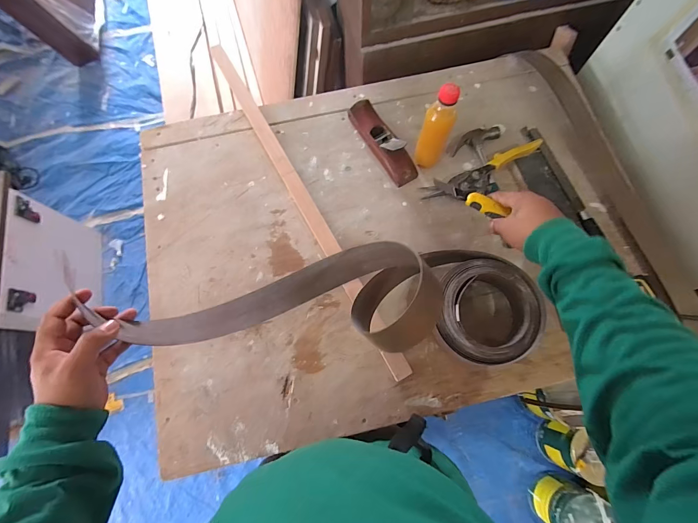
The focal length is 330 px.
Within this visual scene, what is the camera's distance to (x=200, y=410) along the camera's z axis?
545mm

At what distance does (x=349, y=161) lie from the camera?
672 mm

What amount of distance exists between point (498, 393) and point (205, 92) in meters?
1.719

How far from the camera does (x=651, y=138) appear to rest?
0.641m

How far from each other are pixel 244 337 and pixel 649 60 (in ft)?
2.915

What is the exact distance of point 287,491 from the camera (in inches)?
11.02

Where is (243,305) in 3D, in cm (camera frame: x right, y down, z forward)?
(-16.5, 6.8, 52.2)

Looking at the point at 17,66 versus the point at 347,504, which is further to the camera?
the point at 17,66

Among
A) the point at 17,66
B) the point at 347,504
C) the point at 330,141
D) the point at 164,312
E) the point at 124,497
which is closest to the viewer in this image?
the point at 347,504

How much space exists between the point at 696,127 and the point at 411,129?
1.553 feet

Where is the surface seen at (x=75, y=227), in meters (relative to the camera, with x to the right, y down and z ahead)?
(-1.048, -0.129, 1.278)

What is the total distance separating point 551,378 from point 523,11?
796mm

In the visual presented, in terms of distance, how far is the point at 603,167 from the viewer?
2.139 feet

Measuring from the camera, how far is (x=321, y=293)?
0.571 meters

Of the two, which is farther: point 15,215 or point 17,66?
point 17,66

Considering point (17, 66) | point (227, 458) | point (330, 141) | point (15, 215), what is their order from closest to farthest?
point (227, 458)
point (330, 141)
point (15, 215)
point (17, 66)

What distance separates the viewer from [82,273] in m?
1.312

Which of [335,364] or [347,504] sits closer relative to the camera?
[347,504]

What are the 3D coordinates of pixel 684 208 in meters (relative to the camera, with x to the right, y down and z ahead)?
(0.612, -0.098, 0.611)

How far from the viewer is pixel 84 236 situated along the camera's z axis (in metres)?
1.326

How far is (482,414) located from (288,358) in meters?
0.960

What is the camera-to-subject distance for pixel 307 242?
0.622 m

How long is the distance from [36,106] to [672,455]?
2355 millimetres
